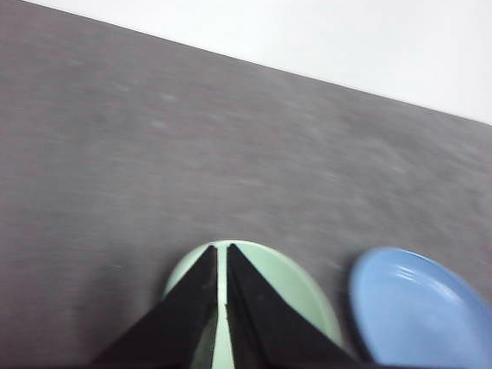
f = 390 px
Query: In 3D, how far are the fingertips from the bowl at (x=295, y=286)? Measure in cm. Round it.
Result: 24 centimeters
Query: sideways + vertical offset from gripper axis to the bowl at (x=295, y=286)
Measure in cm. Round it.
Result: right by 6 centimeters; down by 15 centimeters
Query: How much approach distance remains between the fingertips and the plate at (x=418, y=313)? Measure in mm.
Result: 237 millimeters
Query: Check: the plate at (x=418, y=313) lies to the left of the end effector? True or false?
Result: false
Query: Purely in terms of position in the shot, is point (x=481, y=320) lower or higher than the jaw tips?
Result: lower
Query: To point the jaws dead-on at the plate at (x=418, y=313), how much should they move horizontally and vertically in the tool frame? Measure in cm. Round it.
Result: right by 21 centimeters; down by 23 centimeters
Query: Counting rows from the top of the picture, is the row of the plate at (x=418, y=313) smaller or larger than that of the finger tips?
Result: larger
